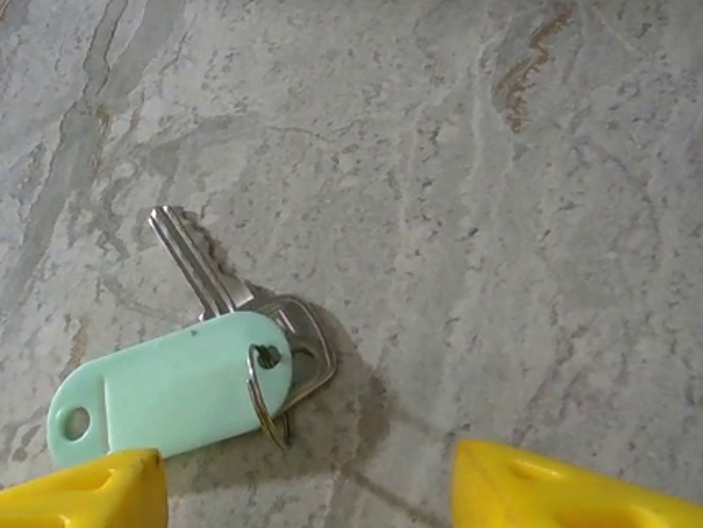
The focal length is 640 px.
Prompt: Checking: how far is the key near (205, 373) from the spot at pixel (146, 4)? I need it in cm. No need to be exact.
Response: Estimated: 11 cm.

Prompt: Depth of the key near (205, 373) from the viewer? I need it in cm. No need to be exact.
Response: Estimated at 11 cm.

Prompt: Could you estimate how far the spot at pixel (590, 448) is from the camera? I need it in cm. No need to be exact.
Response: The depth is 10 cm.

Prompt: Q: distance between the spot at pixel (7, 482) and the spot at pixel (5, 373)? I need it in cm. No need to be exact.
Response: Best guess: 2 cm.

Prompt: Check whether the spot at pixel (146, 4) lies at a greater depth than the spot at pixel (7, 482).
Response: yes

